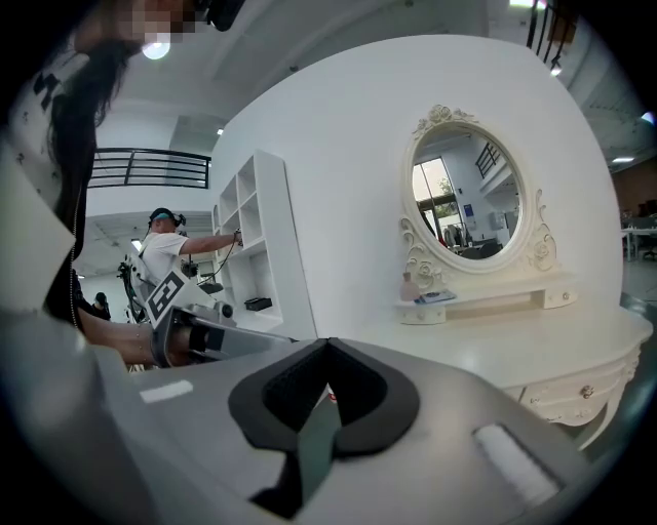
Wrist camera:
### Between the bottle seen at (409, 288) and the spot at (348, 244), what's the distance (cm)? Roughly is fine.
About 41 cm.

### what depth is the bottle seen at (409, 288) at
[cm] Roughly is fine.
I'd estimate 54 cm.

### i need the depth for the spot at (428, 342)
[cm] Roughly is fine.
Approximately 46 cm.

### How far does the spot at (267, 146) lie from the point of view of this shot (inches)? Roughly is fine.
That's 47 in.

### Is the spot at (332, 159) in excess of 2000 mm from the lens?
No

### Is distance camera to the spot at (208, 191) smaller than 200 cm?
No

